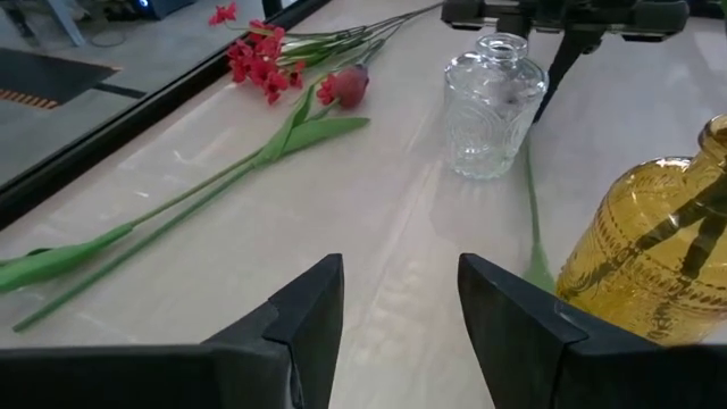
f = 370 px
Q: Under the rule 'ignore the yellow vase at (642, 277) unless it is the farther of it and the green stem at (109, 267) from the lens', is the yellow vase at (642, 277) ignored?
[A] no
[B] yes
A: [B] yes
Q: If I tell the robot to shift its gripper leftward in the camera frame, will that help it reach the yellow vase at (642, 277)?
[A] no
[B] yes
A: [A] no
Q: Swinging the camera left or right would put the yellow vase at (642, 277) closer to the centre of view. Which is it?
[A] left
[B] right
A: [B] right
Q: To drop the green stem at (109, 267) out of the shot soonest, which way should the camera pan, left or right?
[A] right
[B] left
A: [A] right
